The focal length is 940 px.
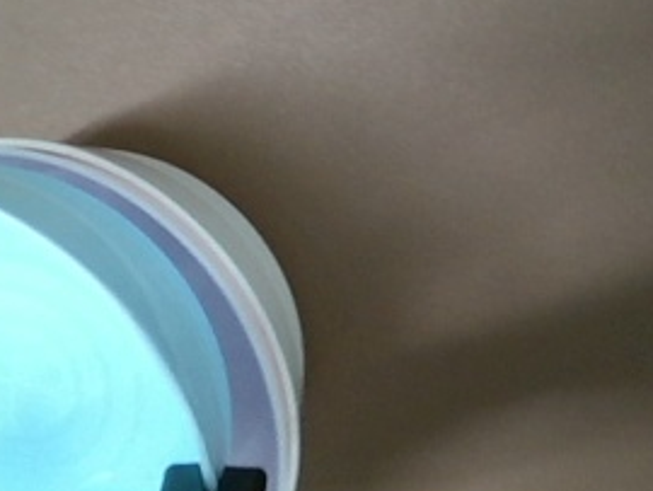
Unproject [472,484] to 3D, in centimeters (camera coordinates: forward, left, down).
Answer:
(23.4, -3.5, 5.8)

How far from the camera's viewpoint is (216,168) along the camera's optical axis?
22.8cm

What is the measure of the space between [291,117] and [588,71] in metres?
0.068

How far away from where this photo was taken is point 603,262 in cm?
21.2

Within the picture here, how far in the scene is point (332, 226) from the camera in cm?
22.5

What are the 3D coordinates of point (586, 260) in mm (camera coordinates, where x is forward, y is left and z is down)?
(213, -58, 3)

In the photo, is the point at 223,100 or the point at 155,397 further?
the point at 223,100

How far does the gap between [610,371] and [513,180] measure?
0.049m

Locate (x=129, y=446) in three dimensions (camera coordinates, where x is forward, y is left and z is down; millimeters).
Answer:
(200, 42, 42)

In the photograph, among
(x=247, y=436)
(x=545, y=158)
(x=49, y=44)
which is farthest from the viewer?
(x=49, y=44)

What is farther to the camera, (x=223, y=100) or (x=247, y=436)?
(x=223, y=100)

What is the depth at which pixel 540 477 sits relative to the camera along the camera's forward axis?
0.752 feet

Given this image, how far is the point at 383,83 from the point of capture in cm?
21.3

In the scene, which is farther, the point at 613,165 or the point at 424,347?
the point at 424,347

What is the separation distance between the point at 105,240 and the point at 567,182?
0.105 metres

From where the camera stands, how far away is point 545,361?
0.221 meters

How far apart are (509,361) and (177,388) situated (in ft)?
0.337

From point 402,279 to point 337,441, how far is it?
0.047 metres

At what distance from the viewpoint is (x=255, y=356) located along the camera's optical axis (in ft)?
0.625

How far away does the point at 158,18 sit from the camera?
0.221m

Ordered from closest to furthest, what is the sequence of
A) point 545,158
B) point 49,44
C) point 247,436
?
point 247,436 → point 545,158 → point 49,44

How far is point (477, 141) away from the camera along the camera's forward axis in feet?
0.694
